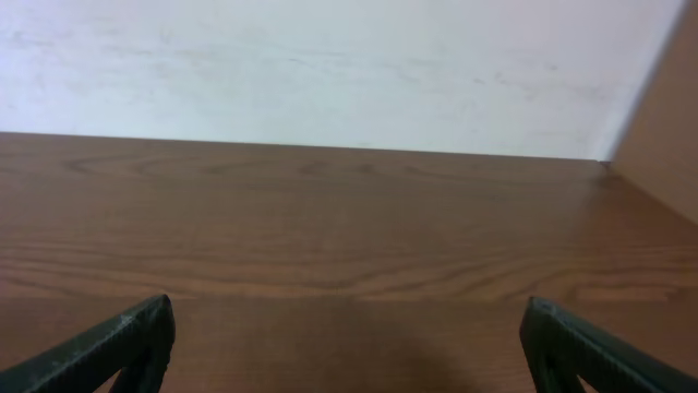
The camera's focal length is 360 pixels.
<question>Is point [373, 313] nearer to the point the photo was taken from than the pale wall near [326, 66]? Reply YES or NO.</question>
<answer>YES</answer>
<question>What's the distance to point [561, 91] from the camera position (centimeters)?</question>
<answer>Roughly 57.2 centimeters</answer>
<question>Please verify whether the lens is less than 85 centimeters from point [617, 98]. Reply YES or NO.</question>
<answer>YES</answer>
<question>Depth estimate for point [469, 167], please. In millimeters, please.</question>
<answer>Roughly 582 millimeters</answer>
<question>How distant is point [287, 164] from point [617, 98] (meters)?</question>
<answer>Roughly 0.555 meters</answer>
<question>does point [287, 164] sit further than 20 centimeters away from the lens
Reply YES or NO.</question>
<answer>YES</answer>
